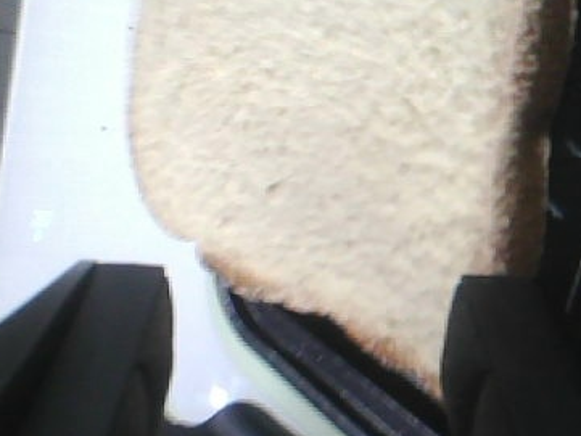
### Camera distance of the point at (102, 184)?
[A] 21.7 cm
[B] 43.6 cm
[B]

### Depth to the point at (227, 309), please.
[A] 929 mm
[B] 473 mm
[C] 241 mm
[C]

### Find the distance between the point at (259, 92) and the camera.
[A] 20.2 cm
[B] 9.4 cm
[A]

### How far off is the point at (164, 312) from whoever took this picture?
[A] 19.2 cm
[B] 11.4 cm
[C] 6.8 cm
[B]

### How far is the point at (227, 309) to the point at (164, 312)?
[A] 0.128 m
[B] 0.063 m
[A]

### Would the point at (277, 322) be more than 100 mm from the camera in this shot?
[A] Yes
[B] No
[A]

